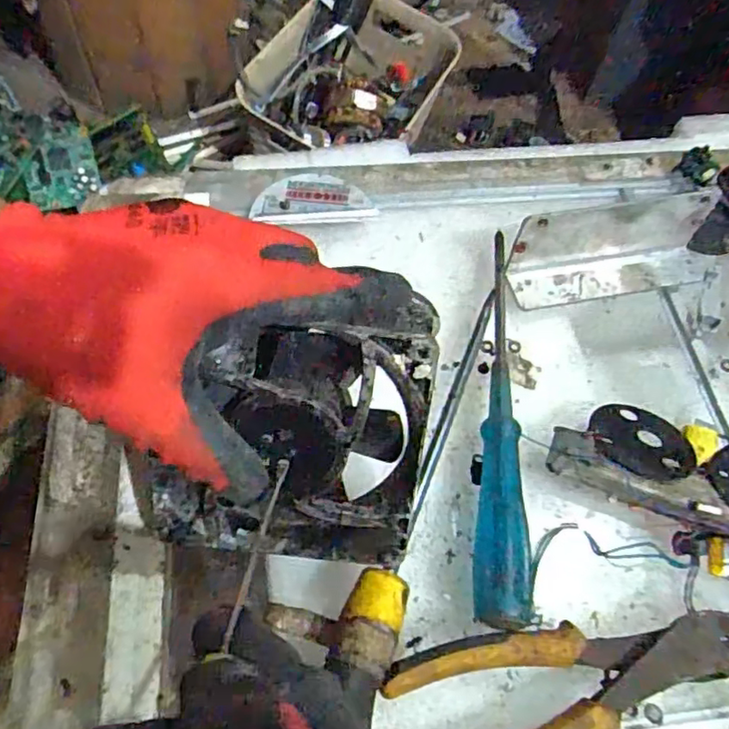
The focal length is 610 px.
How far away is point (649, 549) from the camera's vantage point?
1.047 ft

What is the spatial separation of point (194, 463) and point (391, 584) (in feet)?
0.355

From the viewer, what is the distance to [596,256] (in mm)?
411

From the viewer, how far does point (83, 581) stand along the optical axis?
0.988 ft

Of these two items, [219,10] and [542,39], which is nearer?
[219,10]

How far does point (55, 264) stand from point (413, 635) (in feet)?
0.744

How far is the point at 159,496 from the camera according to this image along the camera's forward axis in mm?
280

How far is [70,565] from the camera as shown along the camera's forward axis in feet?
0.996

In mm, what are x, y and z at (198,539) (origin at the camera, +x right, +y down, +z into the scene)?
(-78, 82, 289)

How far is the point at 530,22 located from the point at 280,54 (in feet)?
1.795

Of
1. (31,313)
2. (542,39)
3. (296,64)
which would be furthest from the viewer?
(542,39)

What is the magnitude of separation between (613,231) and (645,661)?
0.834 feet

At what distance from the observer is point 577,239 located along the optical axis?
1.313 ft

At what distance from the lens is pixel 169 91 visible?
86.2cm

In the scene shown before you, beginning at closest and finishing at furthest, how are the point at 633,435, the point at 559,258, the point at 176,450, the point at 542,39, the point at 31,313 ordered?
the point at 31,313, the point at 176,450, the point at 633,435, the point at 559,258, the point at 542,39

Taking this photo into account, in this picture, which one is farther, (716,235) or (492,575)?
(716,235)

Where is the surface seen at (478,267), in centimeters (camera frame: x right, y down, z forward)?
(7.8, -6.7, 42.0)

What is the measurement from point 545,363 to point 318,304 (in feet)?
0.632

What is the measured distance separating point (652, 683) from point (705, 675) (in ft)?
0.093

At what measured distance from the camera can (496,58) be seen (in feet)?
3.515

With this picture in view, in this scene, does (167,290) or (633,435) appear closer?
(167,290)

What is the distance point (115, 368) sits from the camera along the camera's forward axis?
21.9cm

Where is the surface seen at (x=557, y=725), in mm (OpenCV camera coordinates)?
(84, 158, 269)
